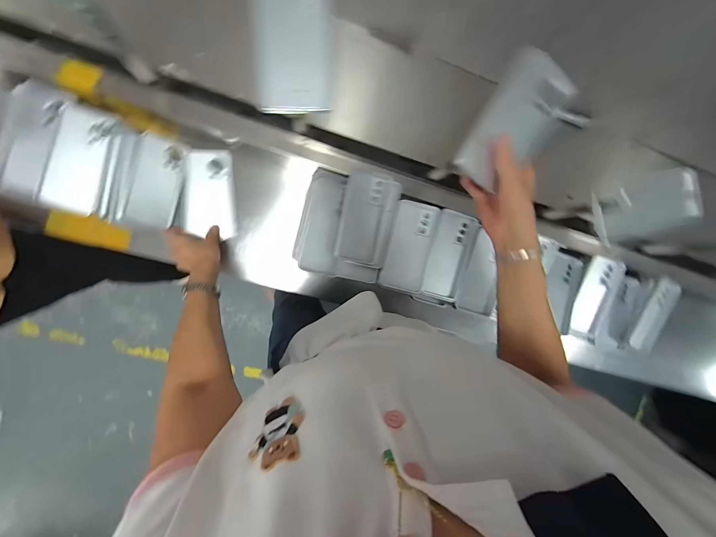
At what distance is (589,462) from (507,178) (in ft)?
0.97

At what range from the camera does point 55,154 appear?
1.664ft

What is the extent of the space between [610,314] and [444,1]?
69.2cm

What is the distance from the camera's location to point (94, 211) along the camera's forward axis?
53.8 cm

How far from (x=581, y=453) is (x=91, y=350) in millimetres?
1662

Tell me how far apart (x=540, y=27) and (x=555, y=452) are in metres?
0.55

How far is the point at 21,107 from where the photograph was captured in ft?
1.64

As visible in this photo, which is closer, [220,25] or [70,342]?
[220,25]

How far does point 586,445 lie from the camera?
20.7 centimetres

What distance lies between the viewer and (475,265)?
60.9 centimetres

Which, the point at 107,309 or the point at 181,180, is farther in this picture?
the point at 107,309

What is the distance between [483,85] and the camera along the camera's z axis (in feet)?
1.82

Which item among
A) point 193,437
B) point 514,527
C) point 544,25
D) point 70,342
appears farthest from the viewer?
point 70,342

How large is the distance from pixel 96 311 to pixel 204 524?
1440 mm

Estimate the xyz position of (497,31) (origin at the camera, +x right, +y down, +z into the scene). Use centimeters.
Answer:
(22.1, -37.6, 49.4)

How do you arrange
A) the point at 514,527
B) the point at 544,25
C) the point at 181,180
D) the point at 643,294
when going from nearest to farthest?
the point at 514,527, the point at 544,25, the point at 181,180, the point at 643,294

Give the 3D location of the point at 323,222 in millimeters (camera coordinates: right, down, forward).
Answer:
(-60, -81, 543)

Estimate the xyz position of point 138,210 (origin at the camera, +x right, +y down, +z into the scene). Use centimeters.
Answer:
(-39.8, -10.5, 56.7)

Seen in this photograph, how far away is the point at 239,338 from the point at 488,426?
4.123ft

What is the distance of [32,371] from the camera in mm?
1249

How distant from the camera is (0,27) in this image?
1.647ft

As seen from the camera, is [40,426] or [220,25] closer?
[220,25]

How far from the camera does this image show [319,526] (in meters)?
0.17
